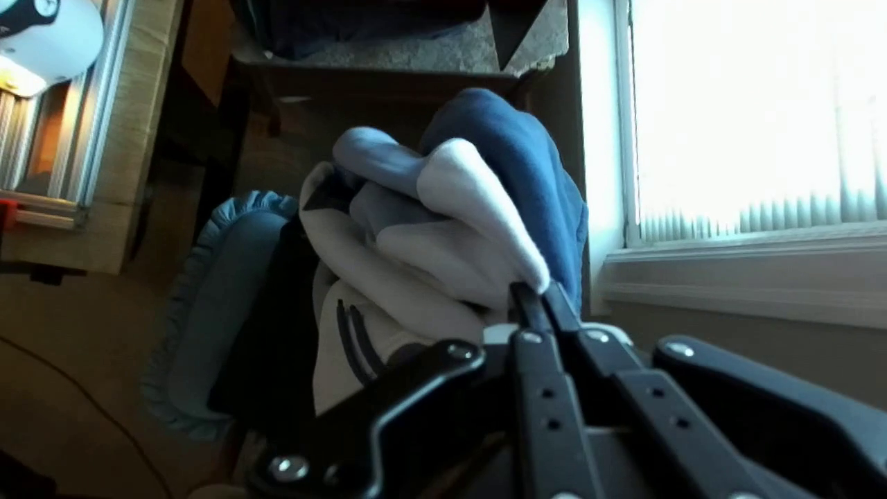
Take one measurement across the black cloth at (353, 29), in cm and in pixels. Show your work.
Real span: about 36.0 cm
Opposite edges: (246, 29), (457, 29)
Apparent span = 457 - 246 = 211 px
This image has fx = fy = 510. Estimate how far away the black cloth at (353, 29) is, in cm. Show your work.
Depth = focal length * real span / apparent span = 510 * 36.0 / 211 = 87.0 cm
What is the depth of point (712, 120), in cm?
81.5
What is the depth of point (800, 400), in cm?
10.1
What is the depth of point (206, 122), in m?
1.116
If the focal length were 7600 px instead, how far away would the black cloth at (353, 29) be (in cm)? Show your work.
Depth = focal length * real span / apparent span = 7600 * 36.0 / 211 = 1296.7 cm
